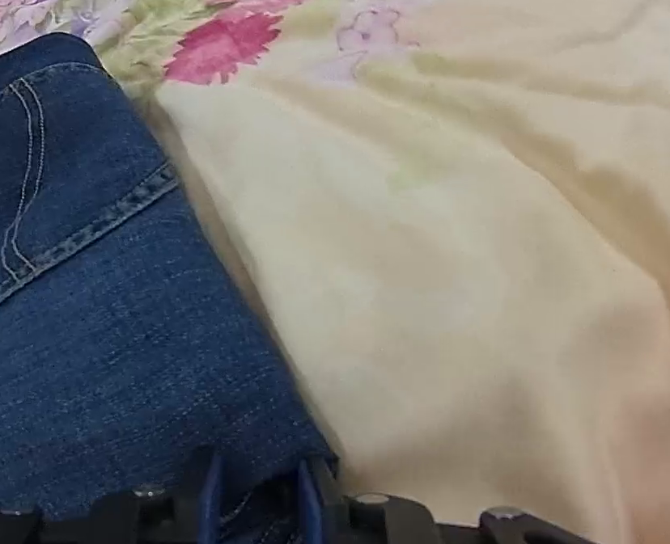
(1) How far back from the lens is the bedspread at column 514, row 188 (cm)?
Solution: It's 17.3 centimeters away.
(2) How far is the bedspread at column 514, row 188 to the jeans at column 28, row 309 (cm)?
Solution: It comes to 15.1 centimeters.
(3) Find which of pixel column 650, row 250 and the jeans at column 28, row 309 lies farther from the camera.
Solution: The jeans at column 28, row 309 is deeper.
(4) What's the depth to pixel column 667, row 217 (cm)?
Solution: Approximately 14.6 centimeters.
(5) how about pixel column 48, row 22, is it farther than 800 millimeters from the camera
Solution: no
